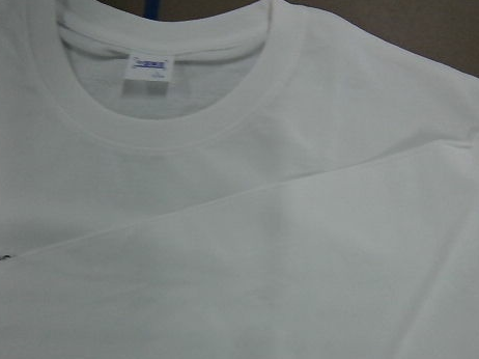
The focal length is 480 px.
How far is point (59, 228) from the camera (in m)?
0.316
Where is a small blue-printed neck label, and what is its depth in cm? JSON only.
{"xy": [150, 67], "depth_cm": 33.8}
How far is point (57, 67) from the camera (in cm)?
33.3
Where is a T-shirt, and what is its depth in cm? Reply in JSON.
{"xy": [235, 223], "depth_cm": 32.4}
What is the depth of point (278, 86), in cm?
34.1
